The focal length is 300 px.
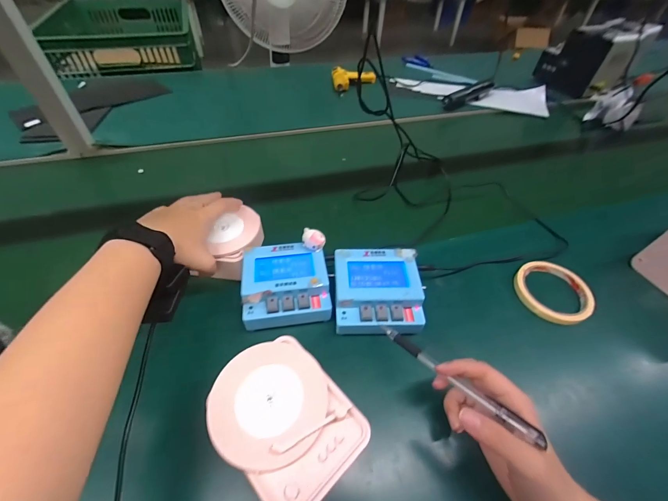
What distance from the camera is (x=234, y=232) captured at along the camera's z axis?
1.350ft

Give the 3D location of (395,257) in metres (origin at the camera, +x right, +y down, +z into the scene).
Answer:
(0.077, 0.009, 0.376)

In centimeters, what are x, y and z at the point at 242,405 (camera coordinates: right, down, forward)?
(-8.0, 13.4, 25.9)

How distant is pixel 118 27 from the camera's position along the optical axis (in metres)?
1.32

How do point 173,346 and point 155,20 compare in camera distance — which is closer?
point 173,346

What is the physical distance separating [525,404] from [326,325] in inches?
8.27

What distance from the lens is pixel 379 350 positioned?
36.2 cm

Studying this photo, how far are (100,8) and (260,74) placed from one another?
100.3cm

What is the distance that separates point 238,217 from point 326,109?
24.79 inches

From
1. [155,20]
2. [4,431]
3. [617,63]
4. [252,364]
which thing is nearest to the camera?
[4,431]

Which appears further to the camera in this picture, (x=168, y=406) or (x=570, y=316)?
(x=570, y=316)

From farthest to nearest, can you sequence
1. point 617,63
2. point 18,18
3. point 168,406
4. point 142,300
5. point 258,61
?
point 258,61
point 617,63
point 18,18
point 168,406
point 142,300

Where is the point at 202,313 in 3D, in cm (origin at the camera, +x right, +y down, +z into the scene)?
(-16.7, 7.9, 37.7)

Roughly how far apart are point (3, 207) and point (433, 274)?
2.761 ft

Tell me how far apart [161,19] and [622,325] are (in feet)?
6.34

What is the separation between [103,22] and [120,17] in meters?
0.07

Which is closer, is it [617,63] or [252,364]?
[252,364]

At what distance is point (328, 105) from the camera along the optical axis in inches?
35.98

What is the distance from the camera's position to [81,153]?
0.59 m

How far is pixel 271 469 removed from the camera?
234 millimetres

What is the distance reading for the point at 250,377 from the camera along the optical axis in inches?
10.73

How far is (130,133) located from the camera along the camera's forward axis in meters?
0.76

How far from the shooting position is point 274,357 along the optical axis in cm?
28.8
